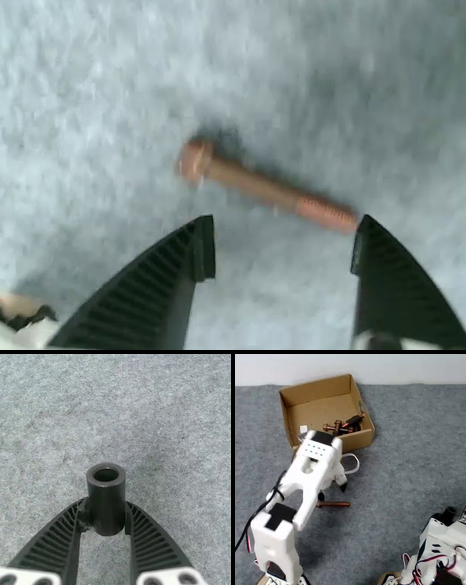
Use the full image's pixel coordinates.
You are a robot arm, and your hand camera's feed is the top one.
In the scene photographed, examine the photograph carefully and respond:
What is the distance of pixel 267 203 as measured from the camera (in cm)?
16.5

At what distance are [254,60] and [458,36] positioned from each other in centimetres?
6.3

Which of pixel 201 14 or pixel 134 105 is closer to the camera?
pixel 201 14

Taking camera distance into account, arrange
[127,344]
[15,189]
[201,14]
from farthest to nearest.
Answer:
[15,189] → [201,14] → [127,344]

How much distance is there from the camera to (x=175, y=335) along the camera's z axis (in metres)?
0.097

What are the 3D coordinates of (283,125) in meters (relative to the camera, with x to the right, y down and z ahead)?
(0.018, -0.018, 0.145)

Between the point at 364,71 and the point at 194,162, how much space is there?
0.068m

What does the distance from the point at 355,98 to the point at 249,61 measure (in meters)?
0.038

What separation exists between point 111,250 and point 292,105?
0.114 meters

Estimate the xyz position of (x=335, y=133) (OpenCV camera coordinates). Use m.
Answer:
(0.037, -0.015, 0.144)

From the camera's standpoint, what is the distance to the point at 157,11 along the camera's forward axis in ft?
0.421

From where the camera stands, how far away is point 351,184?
0.511 feet

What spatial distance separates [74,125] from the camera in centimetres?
15.8

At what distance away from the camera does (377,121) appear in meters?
0.140

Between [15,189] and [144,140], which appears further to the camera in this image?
[15,189]

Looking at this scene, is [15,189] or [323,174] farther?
[15,189]

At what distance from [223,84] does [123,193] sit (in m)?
0.069

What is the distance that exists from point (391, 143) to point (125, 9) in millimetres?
102

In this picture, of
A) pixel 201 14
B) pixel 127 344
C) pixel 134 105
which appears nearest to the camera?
pixel 127 344

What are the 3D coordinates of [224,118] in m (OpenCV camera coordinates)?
(-0.003, -0.021, 0.147)

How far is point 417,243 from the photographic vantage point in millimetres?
167

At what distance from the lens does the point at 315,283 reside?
190 mm

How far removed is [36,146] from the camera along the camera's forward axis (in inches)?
6.55
